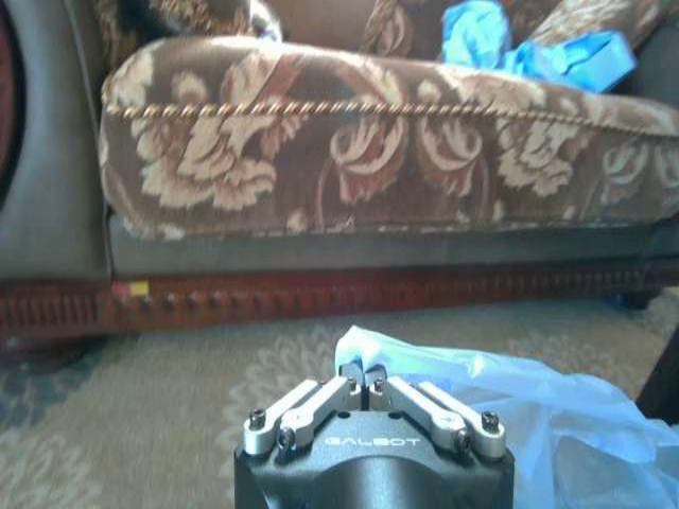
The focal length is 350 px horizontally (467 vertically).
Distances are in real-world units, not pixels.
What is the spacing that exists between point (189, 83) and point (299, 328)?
0.483 m

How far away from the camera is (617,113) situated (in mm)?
752

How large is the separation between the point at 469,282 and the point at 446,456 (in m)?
0.761

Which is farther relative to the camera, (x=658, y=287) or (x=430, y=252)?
(x=658, y=287)

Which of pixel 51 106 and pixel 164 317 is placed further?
pixel 164 317

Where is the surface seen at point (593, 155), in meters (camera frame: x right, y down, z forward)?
(0.521, -0.161, 0.719)

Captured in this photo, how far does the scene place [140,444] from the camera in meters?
0.575

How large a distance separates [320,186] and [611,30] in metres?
0.902

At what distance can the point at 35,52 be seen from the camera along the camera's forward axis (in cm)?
46.6

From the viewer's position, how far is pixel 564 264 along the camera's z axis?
92.8 cm

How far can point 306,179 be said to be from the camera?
0.553 metres

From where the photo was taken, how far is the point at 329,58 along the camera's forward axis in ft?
1.862

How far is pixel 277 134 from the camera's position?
1.723 ft

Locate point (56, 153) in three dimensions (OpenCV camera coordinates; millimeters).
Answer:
(-426, -116, 506)

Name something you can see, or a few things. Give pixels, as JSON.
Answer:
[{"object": "garbage bag", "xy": [552, 425]}]

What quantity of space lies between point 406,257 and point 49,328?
67.4 cm

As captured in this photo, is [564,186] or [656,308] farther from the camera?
[656,308]

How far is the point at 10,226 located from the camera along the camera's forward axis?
527 millimetres
